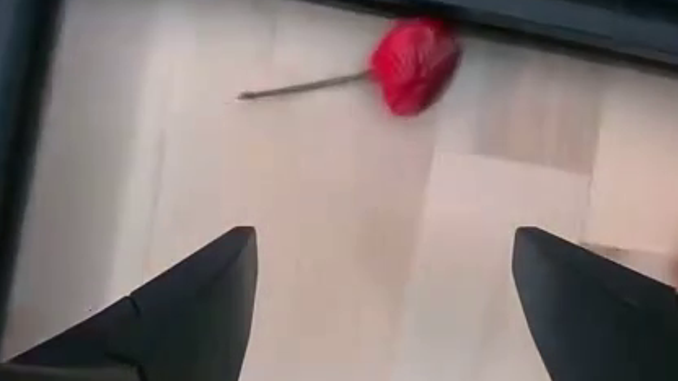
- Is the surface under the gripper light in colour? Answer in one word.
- Yes
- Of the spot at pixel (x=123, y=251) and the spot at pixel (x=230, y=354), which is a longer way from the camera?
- The spot at pixel (x=123, y=251).
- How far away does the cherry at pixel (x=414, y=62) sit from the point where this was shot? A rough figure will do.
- 121 millimetres.
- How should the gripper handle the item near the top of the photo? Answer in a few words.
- Close softly, without crushing it
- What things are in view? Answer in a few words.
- Red wrinkled object with a thin stem, two gripper fingers, wood-look surface, dark edging
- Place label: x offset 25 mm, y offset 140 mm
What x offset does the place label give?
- The x offset is 25 mm.
